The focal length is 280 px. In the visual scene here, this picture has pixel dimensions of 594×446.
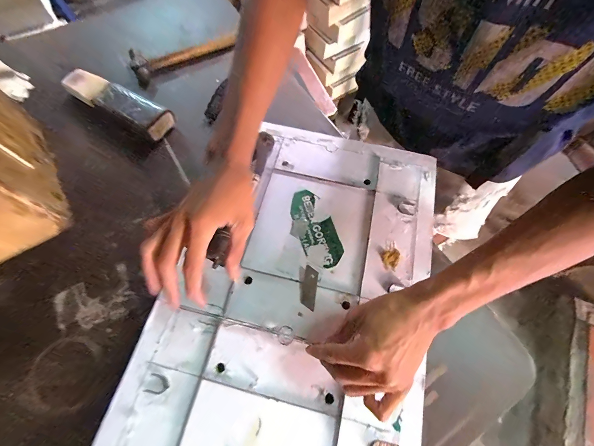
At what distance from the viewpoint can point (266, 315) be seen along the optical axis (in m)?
0.348

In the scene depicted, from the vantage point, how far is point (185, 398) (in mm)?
309

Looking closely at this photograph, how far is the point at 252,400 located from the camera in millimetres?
309

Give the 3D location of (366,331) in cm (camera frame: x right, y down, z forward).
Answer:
(6.7, 10.4, 26.7)

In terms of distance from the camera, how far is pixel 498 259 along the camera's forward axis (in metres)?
0.263

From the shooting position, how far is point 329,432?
0.976 ft

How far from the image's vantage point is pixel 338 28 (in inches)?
42.82

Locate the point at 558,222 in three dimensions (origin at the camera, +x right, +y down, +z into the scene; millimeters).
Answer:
(237, 0, 251)

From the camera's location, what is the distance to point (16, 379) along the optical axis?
308 mm

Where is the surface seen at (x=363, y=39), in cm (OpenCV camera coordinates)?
(29.0, -80.2, 120.8)

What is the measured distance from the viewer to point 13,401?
299mm

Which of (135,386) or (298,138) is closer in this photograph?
(135,386)

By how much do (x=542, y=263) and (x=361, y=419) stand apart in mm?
240

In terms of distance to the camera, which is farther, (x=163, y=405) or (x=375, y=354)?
(x=163, y=405)

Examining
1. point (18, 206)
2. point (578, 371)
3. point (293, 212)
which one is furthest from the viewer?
point (578, 371)

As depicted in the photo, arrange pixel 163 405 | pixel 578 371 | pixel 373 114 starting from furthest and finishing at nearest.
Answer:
pixel 578 371
pixel 373 114
pixel 163 405

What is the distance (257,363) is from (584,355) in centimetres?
126.2

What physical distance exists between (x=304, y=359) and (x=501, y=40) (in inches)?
13.78

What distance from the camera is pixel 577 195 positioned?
249 mm

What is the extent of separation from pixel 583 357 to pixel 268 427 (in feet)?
4.050

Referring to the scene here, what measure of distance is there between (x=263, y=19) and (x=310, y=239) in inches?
10.60

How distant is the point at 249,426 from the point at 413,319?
8.23 inches

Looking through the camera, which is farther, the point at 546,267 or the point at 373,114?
the point at 373,114
